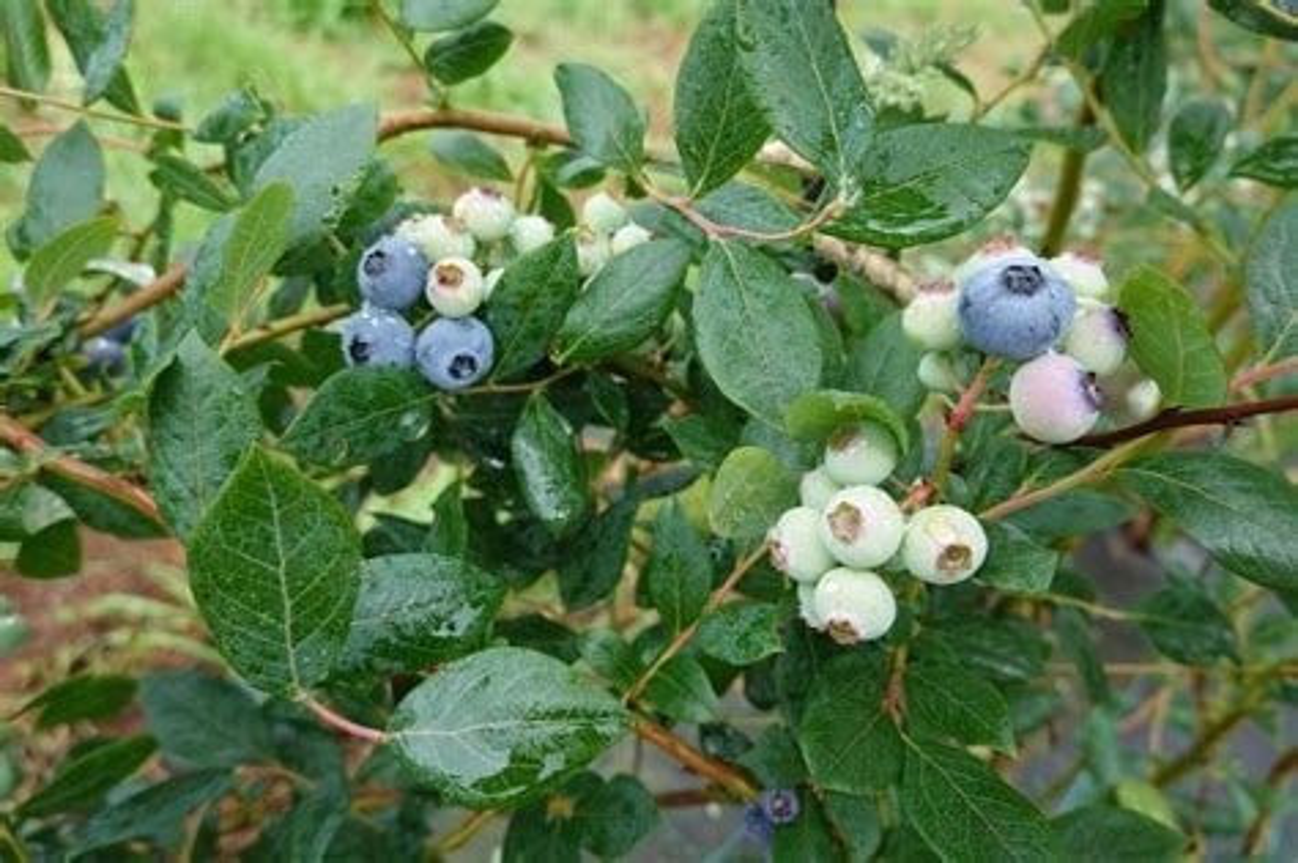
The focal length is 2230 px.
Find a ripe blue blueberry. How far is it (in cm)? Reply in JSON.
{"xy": [1014, 305], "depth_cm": 33.4}
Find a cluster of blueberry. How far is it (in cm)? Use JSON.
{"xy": [461, 280], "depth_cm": 38.7}
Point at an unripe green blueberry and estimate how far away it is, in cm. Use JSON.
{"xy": [855, 606], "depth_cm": 34.3}
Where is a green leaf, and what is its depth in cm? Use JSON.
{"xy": [275, 573], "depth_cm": 32.2}
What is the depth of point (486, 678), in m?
0.34
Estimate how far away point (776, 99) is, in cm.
35.1
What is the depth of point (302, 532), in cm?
31.9
